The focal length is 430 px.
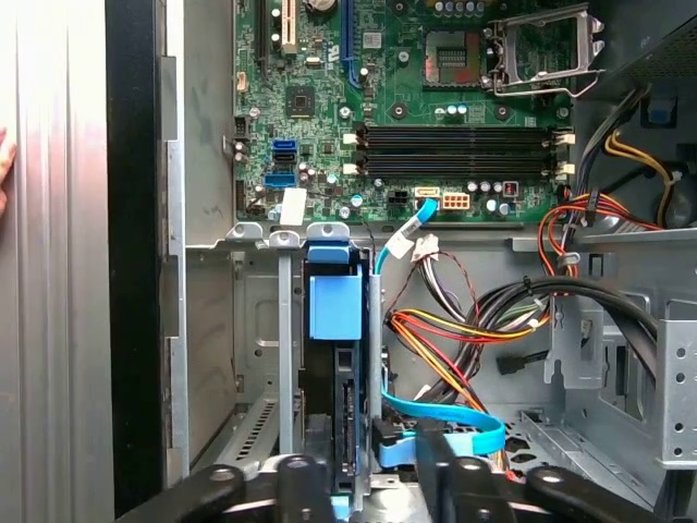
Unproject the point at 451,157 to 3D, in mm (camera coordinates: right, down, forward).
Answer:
(73, -78, 306)

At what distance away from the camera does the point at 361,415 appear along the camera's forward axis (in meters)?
0.186

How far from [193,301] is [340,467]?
12.1 centimetres

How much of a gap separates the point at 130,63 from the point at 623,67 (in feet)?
0.910

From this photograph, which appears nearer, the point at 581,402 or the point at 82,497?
the point at 581,402

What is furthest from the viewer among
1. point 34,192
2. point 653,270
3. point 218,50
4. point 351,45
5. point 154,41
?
point 34,192

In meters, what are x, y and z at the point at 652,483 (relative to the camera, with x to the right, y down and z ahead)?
(0.163, 0.115, 0.228)

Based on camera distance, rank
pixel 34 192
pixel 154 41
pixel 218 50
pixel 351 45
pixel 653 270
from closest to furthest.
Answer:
1. pixel 154 41
2. pixel 653 270
3. pixel 218 50
4. pixel 351 45
5. pixel 34 192

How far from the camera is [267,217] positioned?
0.315 metres

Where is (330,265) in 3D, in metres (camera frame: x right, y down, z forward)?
(-0.007, -0.001, 0.177)

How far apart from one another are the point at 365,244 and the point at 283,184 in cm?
7.4

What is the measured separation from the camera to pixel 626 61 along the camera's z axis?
26.0 centimetres

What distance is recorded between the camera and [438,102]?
30.9cm

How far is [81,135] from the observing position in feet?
1.097

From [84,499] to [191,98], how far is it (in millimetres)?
328

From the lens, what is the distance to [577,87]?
0.958 feet

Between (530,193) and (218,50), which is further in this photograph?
(530,193)

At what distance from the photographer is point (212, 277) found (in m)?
0.279

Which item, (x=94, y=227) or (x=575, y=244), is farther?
(x=94, y=227)

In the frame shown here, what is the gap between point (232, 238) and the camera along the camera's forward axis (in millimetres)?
174

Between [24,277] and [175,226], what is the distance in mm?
259

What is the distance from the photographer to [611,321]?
1.048 feet

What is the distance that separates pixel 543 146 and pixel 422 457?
25.2cm
